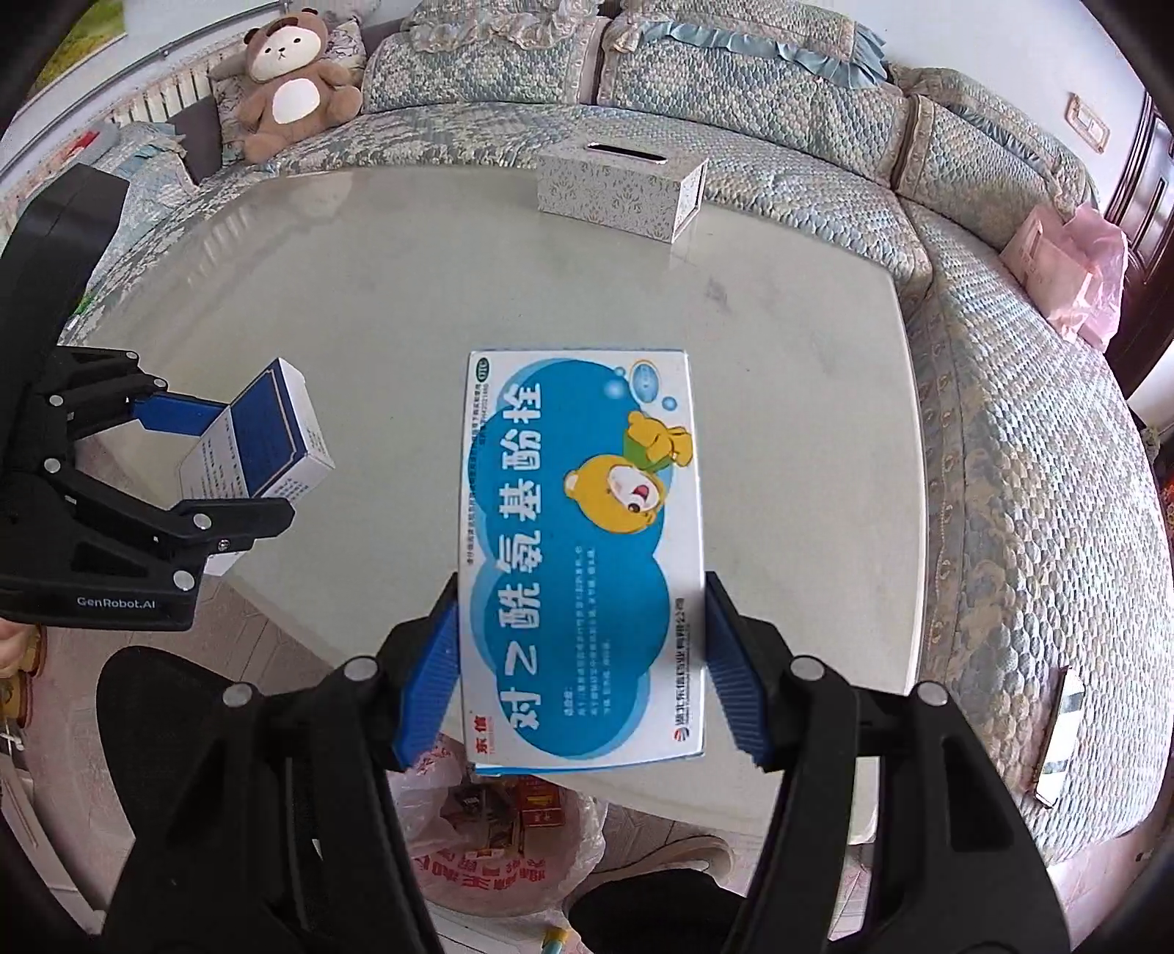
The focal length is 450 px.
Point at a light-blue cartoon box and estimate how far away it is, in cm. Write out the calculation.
Location: (580, 498)
Opposite edges: (460, 562), (701, 559)
Size in the image = sqrt((701 - 460)^2 + (562 - 559)^2) = 241 px
Physical size: about 5.9 cm
Distance from the camera = focal length * physical size / size in the image = 450 * 5.9 / 241 = 11.0 cm
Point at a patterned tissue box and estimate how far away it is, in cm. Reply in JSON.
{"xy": [621, 183], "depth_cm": 44.8}
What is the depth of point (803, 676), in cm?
7.0
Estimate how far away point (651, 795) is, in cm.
21.3
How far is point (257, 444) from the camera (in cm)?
14.6
